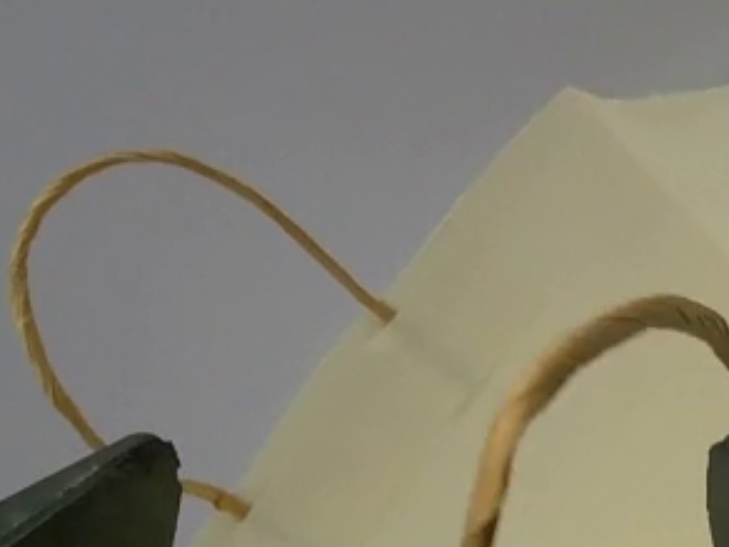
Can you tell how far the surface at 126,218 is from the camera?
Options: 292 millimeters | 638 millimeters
638 millimeters
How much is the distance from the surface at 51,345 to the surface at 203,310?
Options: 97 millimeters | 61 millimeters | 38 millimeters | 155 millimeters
97 millimeters
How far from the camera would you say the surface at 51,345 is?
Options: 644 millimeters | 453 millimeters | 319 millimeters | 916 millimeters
644 millimeters
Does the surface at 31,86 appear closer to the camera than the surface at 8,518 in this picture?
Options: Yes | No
No
